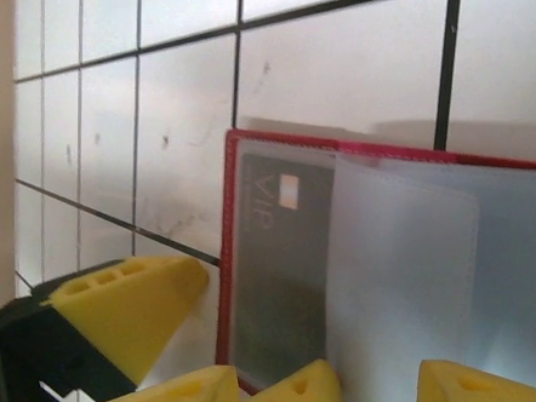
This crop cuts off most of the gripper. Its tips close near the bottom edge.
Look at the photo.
gripper has to go right for the black VIP credit card at (x=283, y=230)? Format: JSON
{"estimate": false}
After going 3 cm forward, am I still short of the black VIP credit card at (x=283, y=230)? Format: JSON
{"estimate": true}
